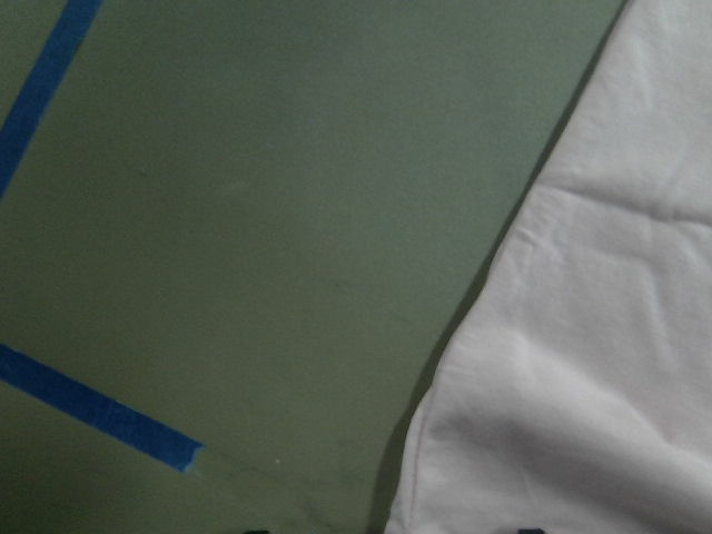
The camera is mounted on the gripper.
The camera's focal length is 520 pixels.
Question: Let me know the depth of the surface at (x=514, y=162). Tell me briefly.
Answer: The range from the camera to the surface at (x=514, y=162) is 15.4 centimetres.

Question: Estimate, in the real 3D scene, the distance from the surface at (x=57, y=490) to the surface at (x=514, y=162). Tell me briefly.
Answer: Straight-line distance, the surface at (x=57, y=490) to the surface at (x=514, y=162): 16.9 centimetres.

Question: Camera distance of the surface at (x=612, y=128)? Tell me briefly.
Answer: The surface at (x=612, y=128) is at a depth of 15.4 centimetres.

